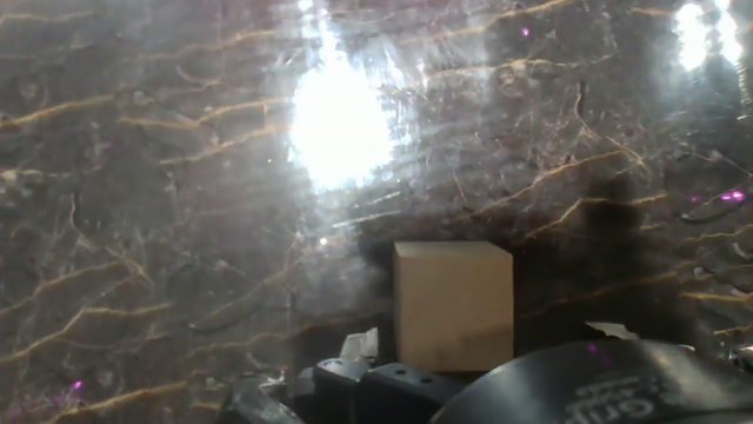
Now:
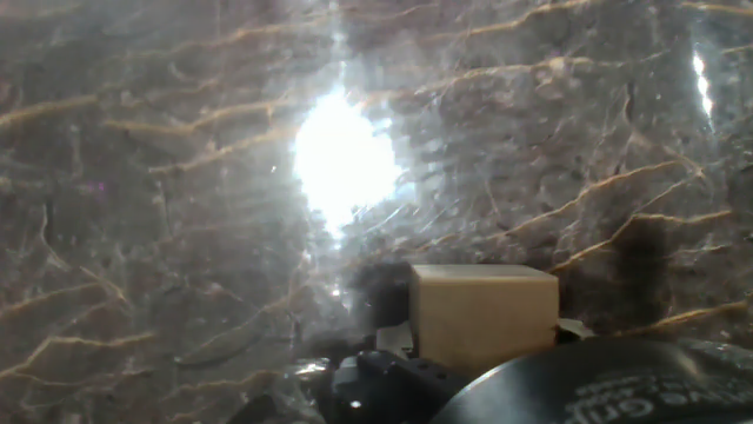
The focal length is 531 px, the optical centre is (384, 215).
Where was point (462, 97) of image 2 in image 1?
[435, 95]
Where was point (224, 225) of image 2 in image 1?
[228, 210]
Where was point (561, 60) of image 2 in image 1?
[523, 62]
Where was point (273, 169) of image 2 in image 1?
[269, 160]
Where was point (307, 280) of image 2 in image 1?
[301, 257]
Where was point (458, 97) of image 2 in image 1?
[430, 95]
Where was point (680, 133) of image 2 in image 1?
[625, 127]
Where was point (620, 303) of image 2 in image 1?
[568, 273]
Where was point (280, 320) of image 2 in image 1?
[278, 292]
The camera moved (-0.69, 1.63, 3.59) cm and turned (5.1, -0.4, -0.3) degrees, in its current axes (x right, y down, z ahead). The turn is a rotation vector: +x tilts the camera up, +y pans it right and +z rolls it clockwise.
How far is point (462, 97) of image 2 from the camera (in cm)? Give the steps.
Same point in image 1: (435, 95)
Lens distortion: small
Without the rotation = (435, 95) rotated by (-5.1, 0.4, 0.3) degrees = (438, 144)
Disparity in y = 144 - 97 = 47 px
Pixels from centre = 144 - 215 = -71 px
Depth = (focal length * move down - pixels from centre * move ahead) / disparity = (531 * 1.63 - (-71) * 3.59) / 47 = (865.53 - (-254.89)) / 47 = 1120.42 / 47 = 23.8 cm
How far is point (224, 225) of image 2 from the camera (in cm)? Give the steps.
Same point in image 1: (228, 210)
Lens distortion: small
Without the rotation = (228, 210) rotated by (-5.1, 0.4, 0.3) degrees = (231, 257)
Disparity in y = 257 - 225 = 32 px
Pixels from centre = 257 - 215 = 42 px
Depth = (focal length * move down - pixels from centre * move ahead) / disparity = (531 * 1.63 - 42 * 3.59) / 32 = (865.53 - 150.78) / 32 = 714.75 / 32 = 22.3 cm
